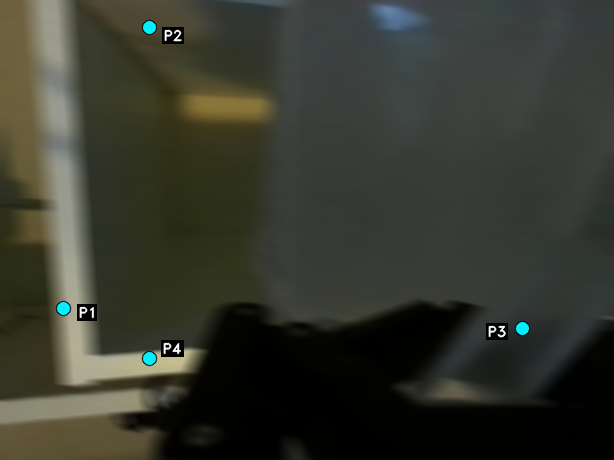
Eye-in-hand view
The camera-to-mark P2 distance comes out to 279 millimetres.
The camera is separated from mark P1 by 236 millimetres.
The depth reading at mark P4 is 246 millimetres.
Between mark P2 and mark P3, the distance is 261 millimetres.
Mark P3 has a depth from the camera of 114 millimetres.
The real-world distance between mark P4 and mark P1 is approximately 48 millimetres.
